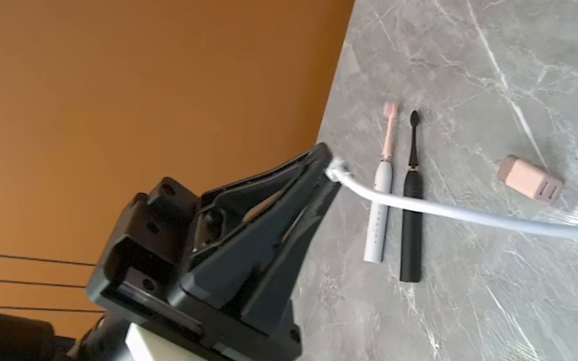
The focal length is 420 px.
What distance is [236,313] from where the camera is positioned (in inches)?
7.67

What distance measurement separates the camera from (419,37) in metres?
0.602

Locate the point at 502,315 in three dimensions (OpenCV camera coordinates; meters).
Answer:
(0.219, 0.129, 0.404)

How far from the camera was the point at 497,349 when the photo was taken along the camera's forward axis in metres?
0.402

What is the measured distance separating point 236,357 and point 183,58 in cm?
61.0

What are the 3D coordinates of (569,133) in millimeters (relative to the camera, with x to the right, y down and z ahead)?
(277, -43, 378)

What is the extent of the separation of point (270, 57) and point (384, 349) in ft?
1.679

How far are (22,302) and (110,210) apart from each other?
0.173m

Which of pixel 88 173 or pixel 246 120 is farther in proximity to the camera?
pixel 246 120

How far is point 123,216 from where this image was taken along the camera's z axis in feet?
0.716

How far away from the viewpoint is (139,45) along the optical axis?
70.3 cm

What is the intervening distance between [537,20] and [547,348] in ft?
1.064

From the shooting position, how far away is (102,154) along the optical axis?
71.2 cm

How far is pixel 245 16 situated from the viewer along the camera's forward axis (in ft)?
2.483

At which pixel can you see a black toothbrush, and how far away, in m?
(412, 227), 0.517 m

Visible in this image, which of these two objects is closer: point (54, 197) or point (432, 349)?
point (432, 349)

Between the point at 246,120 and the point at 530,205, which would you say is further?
the point at 246,120

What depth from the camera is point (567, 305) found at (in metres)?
0.350
